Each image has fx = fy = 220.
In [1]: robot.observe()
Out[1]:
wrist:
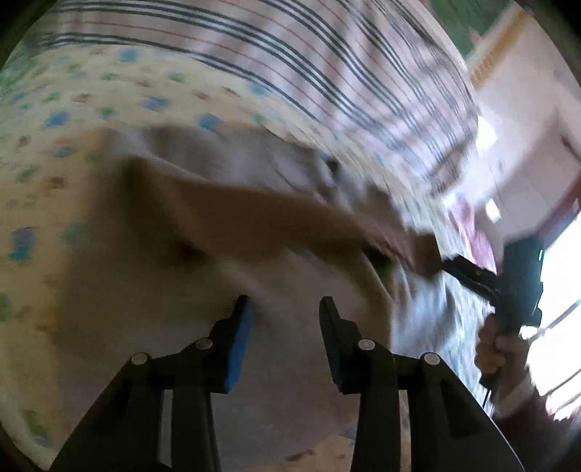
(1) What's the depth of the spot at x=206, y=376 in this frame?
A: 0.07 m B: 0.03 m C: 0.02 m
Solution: A
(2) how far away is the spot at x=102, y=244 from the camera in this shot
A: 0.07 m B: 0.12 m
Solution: B
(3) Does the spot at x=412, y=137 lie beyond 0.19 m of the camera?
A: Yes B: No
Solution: A
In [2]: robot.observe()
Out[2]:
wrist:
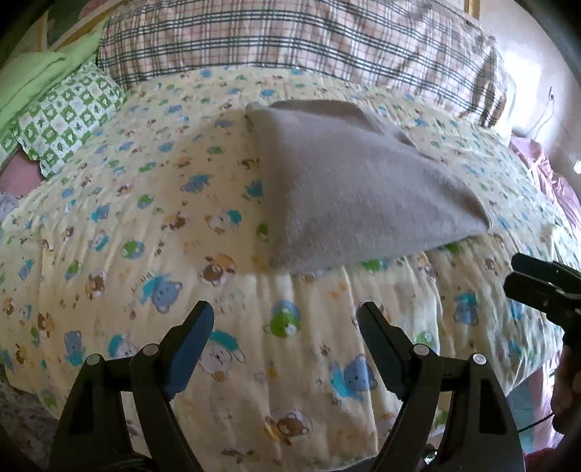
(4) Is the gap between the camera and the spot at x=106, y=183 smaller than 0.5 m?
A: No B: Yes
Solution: B
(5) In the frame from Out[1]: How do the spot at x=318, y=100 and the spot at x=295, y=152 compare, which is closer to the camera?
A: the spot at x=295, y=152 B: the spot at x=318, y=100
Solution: A
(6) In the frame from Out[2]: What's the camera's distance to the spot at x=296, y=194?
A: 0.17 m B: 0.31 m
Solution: A
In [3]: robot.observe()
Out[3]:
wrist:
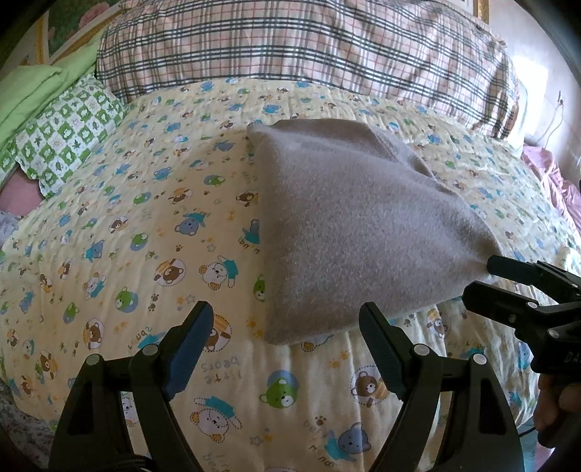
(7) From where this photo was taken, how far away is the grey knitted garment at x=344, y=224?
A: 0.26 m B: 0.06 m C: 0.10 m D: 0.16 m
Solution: D
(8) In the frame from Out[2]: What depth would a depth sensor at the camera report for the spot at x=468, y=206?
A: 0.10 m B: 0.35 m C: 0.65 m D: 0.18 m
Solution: D
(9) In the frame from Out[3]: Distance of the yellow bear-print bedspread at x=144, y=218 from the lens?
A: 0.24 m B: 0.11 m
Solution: A
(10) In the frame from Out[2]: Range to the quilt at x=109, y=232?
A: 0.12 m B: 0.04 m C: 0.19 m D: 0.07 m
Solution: C
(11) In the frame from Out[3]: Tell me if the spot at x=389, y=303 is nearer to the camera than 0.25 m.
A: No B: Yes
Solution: B
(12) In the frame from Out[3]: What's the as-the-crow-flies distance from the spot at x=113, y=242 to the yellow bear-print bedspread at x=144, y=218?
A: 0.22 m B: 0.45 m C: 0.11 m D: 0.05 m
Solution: D
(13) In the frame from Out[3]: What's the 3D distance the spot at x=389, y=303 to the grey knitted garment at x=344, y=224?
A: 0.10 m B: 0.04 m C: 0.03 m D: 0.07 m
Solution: D
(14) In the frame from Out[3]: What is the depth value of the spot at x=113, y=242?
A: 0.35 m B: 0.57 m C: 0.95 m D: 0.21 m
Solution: D
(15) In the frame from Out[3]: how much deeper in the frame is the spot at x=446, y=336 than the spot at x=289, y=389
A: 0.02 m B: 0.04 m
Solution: A
